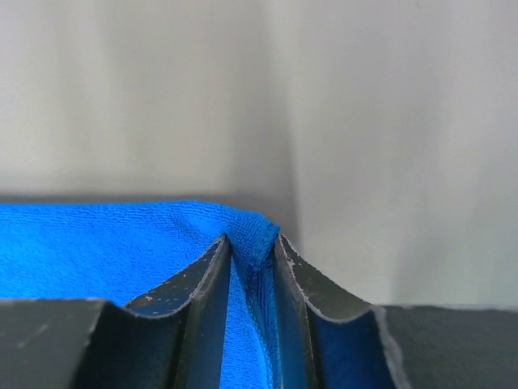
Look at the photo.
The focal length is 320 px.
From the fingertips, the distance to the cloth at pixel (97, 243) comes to 3.0 inches.
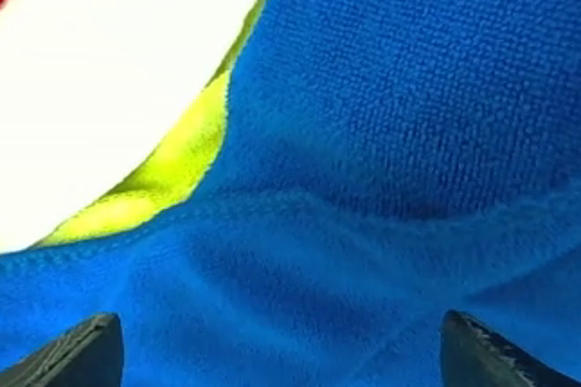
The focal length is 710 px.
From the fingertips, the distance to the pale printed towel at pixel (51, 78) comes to 3.3 inches.
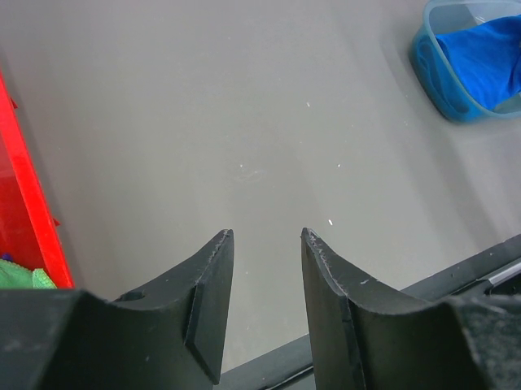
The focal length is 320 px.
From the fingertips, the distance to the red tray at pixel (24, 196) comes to 9.1 inches.
